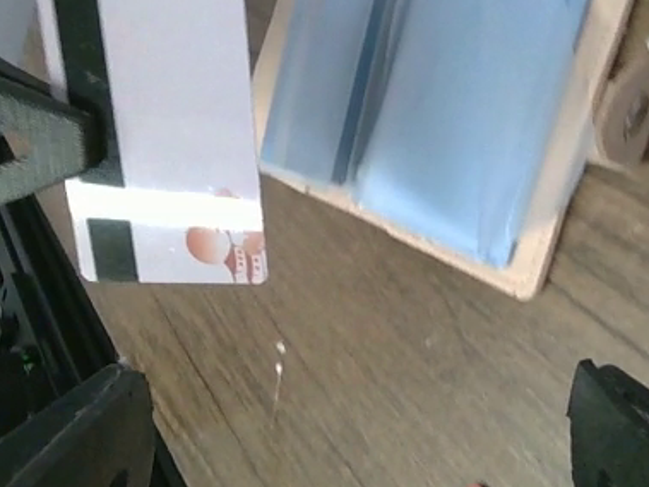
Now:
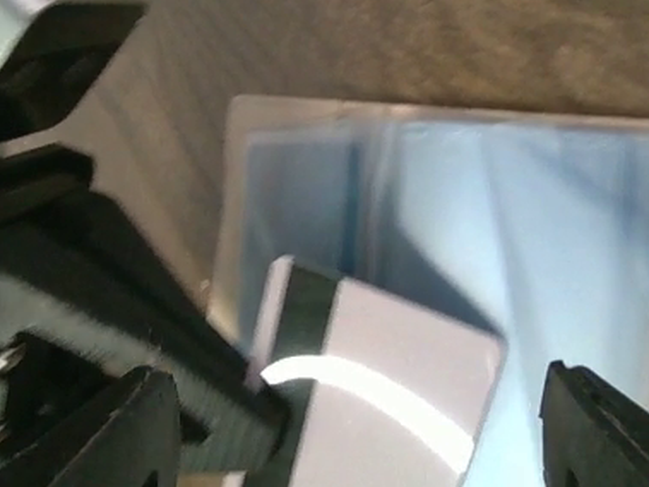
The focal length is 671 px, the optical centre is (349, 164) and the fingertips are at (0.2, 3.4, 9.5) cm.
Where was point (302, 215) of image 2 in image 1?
[340, 2]
